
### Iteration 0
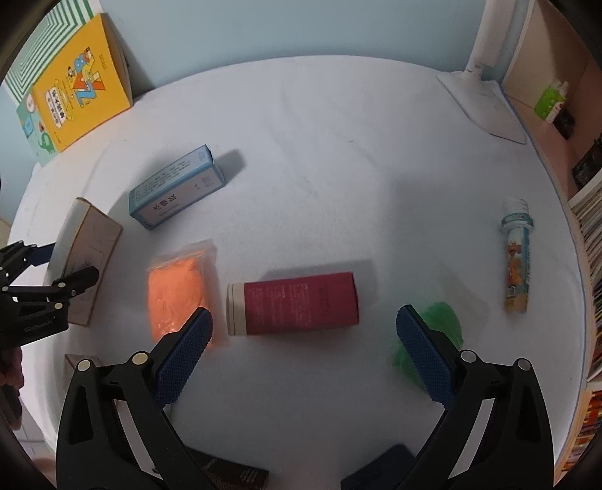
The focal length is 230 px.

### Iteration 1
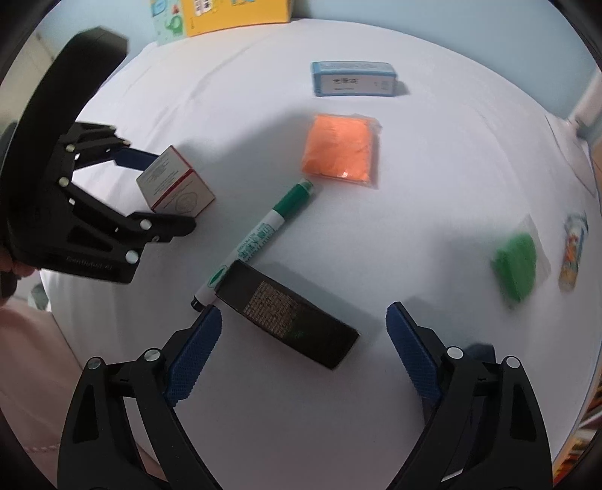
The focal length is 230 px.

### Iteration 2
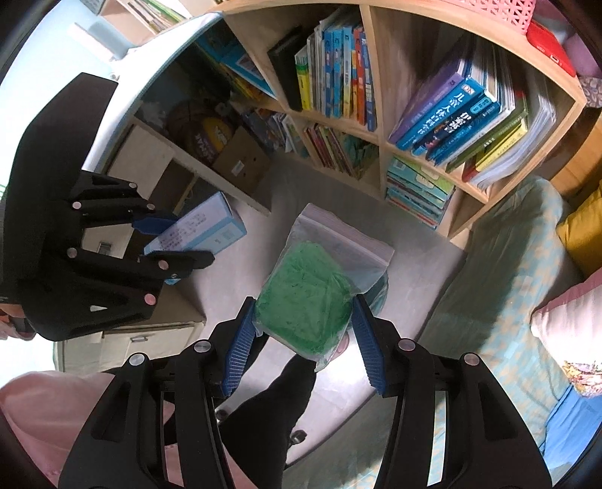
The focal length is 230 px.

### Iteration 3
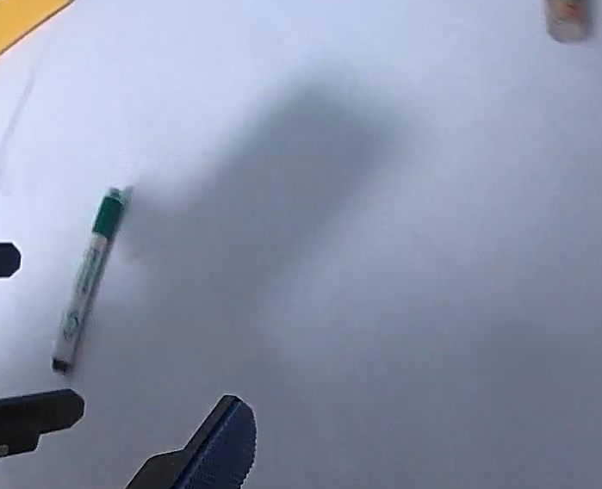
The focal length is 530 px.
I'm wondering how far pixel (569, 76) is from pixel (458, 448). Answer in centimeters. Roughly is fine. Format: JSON {"answer_cm": 18}
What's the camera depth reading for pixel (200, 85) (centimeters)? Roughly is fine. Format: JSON {"answer_cm": 33}
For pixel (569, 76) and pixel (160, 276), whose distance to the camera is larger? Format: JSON {"answer": "pixel (160, 276)"}
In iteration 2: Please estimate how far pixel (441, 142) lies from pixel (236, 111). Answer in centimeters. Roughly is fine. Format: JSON {"answer_cm": 71}
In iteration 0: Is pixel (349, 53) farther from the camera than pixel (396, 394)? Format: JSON {"answer": true}
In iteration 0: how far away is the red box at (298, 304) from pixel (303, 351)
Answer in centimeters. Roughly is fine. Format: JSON {"answer_cm": 4}
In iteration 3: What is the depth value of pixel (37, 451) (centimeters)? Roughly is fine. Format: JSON {"answer_cm": 26}
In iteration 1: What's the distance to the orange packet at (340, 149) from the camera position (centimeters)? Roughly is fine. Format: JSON {"answer_cm": 15}
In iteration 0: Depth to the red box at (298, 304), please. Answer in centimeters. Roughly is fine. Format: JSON {"answer_cm": 11}
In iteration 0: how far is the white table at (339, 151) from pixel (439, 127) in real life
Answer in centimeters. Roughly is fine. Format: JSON {"answer_cm": 12}
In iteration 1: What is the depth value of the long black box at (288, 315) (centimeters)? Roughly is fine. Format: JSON {"answer_cm": 11}
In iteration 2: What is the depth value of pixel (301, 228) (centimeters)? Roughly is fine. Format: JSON {"answer_cm": 13}
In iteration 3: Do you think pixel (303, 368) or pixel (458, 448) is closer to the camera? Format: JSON {"answer": "pixel (458, 448)"}
